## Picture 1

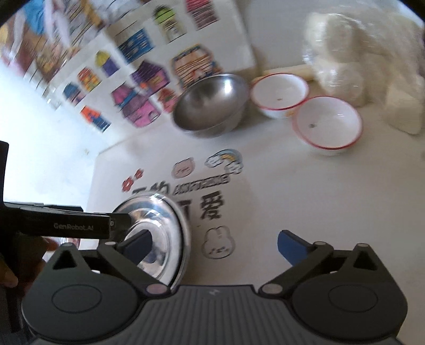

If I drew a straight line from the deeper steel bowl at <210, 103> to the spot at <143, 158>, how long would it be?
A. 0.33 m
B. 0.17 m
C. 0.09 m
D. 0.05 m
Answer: B
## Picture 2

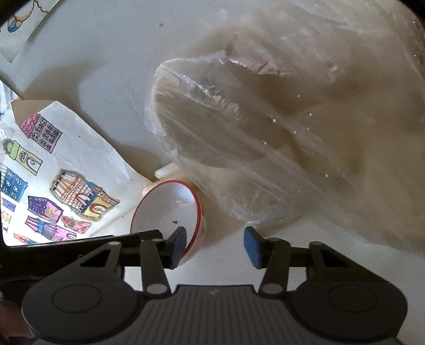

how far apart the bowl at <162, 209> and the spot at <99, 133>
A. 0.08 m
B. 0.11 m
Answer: B
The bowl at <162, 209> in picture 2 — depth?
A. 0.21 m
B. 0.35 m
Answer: A
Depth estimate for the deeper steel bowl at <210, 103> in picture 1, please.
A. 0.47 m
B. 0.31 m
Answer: B
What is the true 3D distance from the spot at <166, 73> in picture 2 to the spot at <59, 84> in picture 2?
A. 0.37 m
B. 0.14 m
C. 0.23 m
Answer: B
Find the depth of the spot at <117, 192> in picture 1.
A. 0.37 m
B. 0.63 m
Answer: A
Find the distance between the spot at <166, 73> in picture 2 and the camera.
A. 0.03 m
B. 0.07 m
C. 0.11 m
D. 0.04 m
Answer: B
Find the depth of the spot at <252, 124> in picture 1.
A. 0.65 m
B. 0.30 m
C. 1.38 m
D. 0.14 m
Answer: B
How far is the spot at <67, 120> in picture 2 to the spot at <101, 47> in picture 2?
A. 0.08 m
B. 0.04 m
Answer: A
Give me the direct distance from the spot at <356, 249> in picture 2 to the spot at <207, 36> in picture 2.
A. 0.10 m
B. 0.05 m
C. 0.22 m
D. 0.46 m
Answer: C
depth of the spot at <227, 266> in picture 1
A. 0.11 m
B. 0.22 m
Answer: B
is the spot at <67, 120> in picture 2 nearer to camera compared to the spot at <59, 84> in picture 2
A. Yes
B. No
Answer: B
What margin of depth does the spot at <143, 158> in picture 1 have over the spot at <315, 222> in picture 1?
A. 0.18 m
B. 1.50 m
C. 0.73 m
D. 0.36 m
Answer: A
